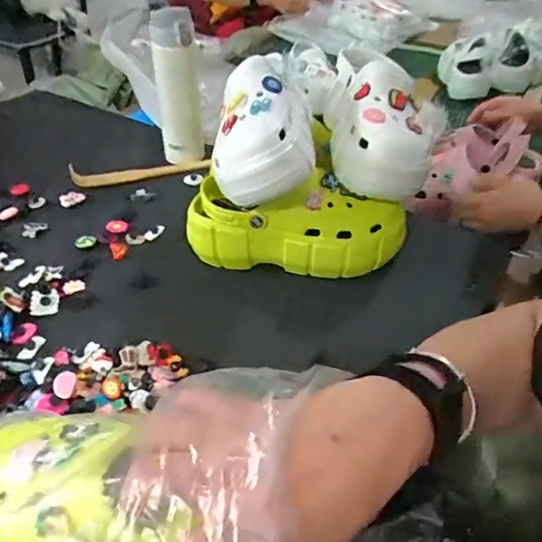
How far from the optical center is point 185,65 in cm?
78.6

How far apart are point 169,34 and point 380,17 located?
101.0 cm

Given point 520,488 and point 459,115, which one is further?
point 459,115

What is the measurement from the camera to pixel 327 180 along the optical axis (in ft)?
2.076

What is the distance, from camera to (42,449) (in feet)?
1.164

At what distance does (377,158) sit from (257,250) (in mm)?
173

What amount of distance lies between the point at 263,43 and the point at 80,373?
146.2 cm

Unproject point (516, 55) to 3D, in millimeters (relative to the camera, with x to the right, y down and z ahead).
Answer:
(601, -527, 1312)

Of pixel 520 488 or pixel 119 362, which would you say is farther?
pixel 119 362

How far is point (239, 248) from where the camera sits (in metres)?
0.637

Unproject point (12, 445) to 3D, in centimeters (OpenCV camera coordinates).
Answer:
(-17.7, 11.9, 36.6)

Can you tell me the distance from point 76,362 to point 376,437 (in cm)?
36.3

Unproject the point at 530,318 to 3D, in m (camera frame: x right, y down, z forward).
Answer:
(0.189, 0.034, 0.389)

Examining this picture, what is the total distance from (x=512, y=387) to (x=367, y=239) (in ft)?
0.902

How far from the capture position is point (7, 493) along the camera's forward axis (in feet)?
1.105

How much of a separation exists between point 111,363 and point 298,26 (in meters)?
1.467

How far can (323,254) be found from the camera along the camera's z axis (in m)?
0.612

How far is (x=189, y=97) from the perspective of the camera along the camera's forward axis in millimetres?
829

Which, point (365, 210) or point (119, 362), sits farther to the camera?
point (365, 210)

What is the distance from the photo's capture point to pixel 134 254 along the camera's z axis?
0.707 meters

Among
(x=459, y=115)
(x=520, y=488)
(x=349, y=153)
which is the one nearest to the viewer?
(x=520, y=488)

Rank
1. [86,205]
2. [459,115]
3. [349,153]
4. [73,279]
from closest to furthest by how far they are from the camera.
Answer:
1. [349,153]
2. [73,279]
3. [86,205]
4. [459,115]

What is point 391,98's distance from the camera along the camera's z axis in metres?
0.612
